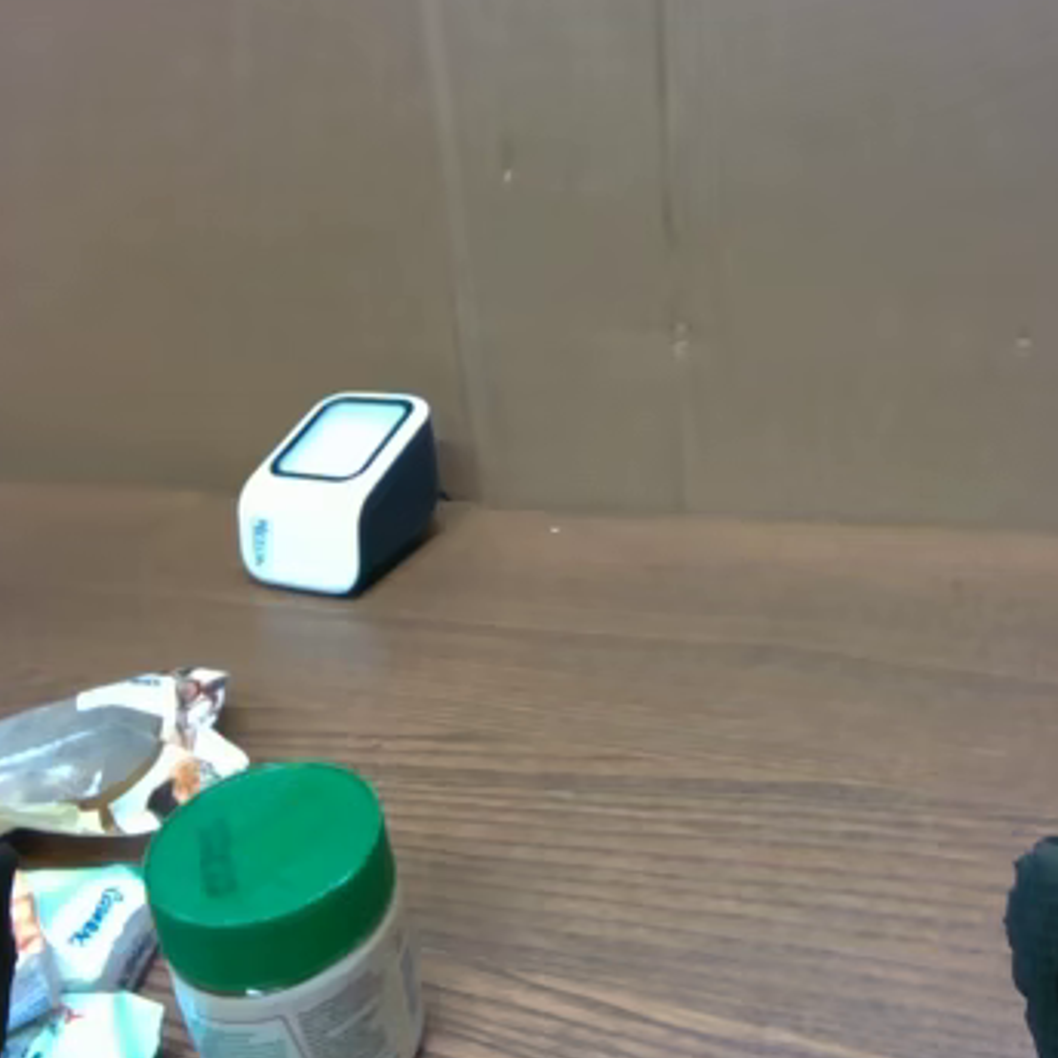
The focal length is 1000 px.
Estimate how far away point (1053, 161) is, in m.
0.506
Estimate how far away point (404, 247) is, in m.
0.659
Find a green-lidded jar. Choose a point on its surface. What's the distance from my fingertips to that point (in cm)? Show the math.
Where the fingertips would meet: pixel (533, 885), depth ≈ 9.5 cm
Green-lidded jar: pixel (275, 896), depth ≈ 25.4 cm
Ahead = object depth - fingertip depth = 25.4 - 9.5 = 15.9 cm
Right of the fingertips ≈ -6.6 cm
Down from the fingertips ≈ 6.2 cm
Straight-line distance = √(ahead² + right² + down²) = √(15.9² + (-6.6)² + 6.2²) = 18.3 cm
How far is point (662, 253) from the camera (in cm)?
59.7
